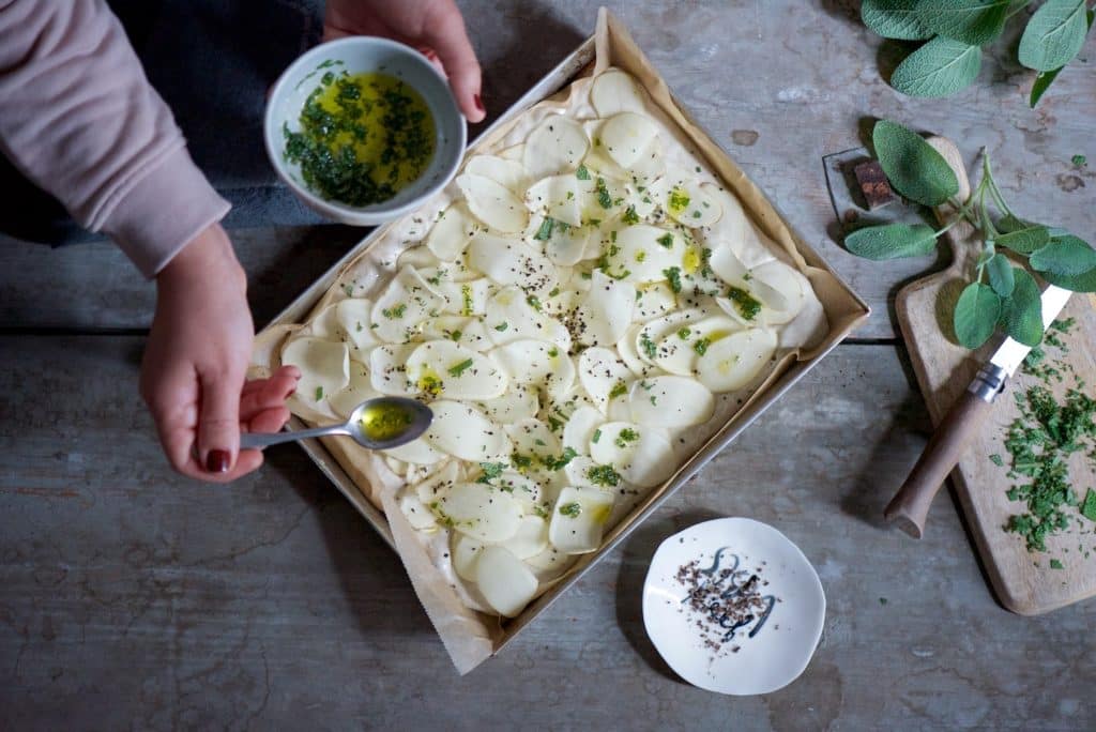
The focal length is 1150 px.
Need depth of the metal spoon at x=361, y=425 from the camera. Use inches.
30.6 in

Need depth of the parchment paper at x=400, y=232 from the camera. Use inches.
32.4 in

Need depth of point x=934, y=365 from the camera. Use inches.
34.0 in

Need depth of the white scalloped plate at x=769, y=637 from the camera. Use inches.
33.1 in

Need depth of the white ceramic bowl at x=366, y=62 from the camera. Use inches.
27.1 in

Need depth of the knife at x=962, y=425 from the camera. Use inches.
32.6 in

